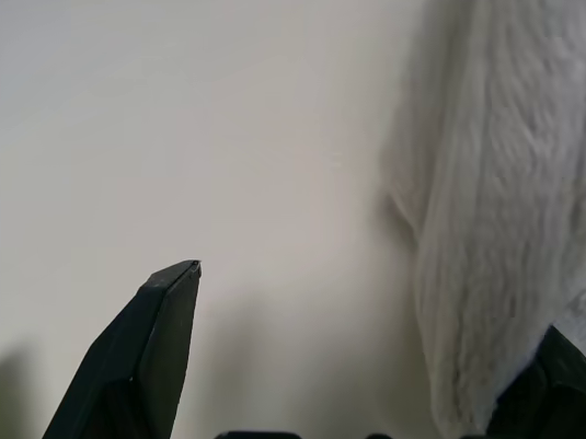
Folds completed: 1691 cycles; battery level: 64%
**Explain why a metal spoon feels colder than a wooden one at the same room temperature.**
Metal conducts heat away from your hand faster than wood does.

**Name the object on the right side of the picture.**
A light grey towel or cloth

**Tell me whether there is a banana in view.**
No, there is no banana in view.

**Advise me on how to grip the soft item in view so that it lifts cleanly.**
Pinch a thick fold of the fabric firmly and lift slowly so it doesn't slip or drag.

**The tabletop at column 150, row 122 is less than 0.37 m from camera, true? Reply YES or NO.**
YES

**What's the z-distance of the towel at column 513, row 208 from the camera? No need to be exact. Tell me briefly.**
0.10 m.

**Which has more distance from the camera: the surface at column 111, row 48 or the surface at column 105, row 153? Answer in a sentence.**
The more distant is the surface at column 111, row 48.

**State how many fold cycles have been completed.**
1691 cycles

